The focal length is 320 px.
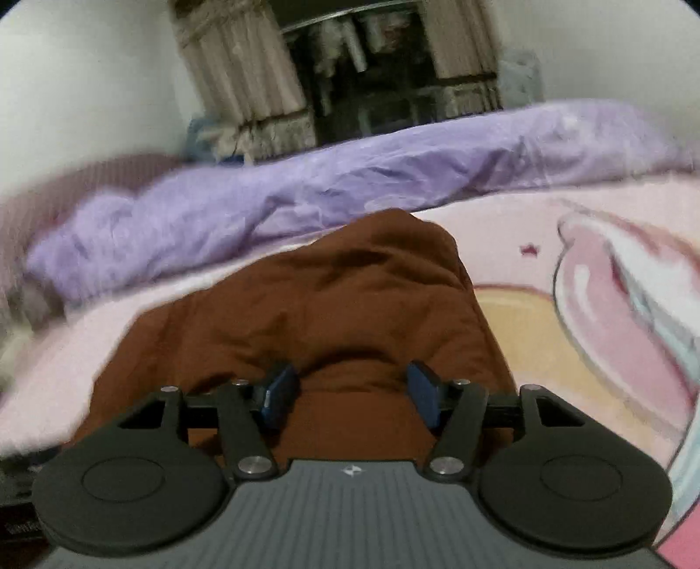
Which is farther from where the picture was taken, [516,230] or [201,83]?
[201,83]

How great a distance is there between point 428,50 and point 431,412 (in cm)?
356.8

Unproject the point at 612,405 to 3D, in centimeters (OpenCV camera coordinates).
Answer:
(14.9, 6.4, 13.4)

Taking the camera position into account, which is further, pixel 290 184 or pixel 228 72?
pixel 228 72

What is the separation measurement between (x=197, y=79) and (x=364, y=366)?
3036mm

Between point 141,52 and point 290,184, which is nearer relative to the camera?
point 290,184

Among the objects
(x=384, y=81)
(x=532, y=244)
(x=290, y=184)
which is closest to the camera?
(x=532, y=244)

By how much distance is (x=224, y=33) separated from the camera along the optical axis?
1.84m

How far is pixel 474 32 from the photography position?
69.21 inches

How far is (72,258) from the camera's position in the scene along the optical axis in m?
0.65

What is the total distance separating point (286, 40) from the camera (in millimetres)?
2406

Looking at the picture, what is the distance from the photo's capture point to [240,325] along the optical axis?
14.9 cm

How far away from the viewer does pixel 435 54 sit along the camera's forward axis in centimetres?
190.3

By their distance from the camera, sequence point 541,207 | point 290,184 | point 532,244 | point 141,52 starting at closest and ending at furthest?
point 532,244, point 541,207, point 290,184, point 141,52

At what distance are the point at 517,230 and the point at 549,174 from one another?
0.18 m

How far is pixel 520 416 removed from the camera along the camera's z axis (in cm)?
7.7

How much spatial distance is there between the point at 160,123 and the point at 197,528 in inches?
111.11

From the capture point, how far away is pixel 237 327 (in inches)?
5.85

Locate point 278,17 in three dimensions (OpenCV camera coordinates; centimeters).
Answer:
(-67.6, -257.6, 219.3)

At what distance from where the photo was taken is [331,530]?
0.04 metres

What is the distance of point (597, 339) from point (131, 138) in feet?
8.30

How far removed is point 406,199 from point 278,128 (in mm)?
2043

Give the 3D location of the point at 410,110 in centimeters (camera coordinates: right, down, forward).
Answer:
(66.1, -203.9, 320.6)
